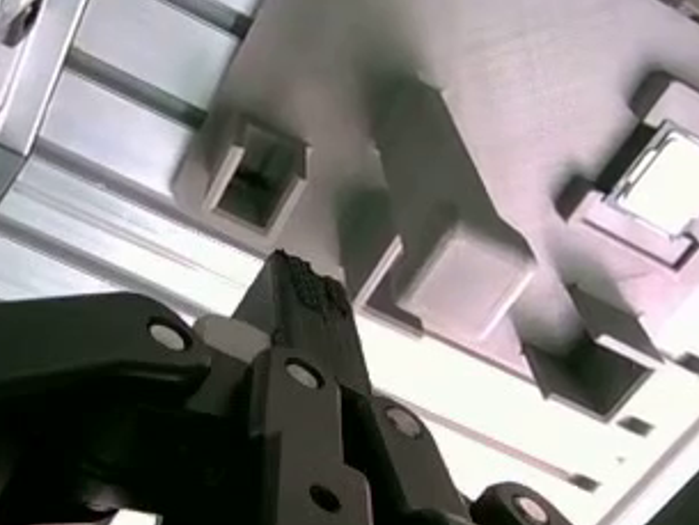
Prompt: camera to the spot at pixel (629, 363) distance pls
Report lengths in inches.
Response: 15 inches

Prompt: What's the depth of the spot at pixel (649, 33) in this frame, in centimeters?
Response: 36 centimeters

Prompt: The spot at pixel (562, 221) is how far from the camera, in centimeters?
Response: 39 centimeters

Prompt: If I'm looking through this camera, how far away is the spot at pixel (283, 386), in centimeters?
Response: 11 centimeters

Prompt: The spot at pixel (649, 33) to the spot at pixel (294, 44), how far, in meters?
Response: 0.13 meters

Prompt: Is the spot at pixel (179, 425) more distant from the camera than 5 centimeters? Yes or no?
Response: yes

